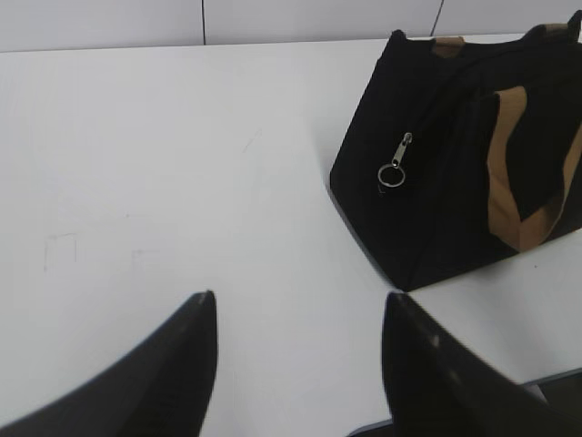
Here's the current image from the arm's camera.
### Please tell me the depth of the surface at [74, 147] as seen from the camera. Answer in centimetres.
47.0cm

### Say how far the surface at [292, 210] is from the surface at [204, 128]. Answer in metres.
0.158m

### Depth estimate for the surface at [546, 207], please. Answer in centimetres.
34.3cm

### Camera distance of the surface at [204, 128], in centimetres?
50.7cm

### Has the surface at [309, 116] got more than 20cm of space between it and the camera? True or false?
true

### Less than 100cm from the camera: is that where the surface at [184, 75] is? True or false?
true

